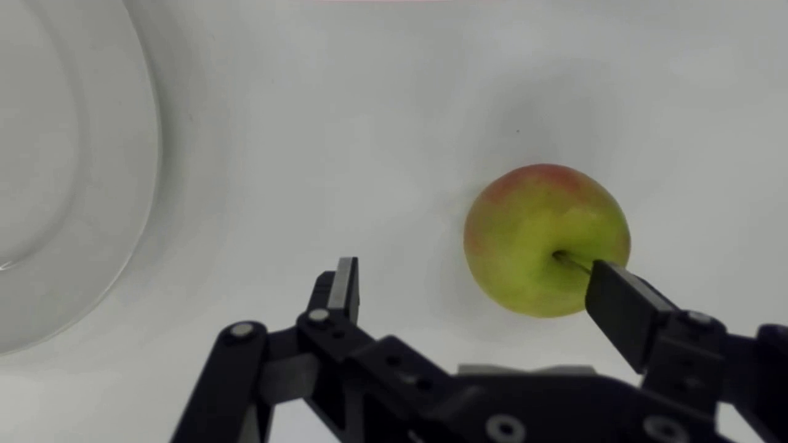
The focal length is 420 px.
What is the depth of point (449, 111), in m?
0.216
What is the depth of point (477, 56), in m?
0.209
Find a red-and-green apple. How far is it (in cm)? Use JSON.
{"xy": [536, 227], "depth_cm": 16.7}
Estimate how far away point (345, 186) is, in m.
0.226
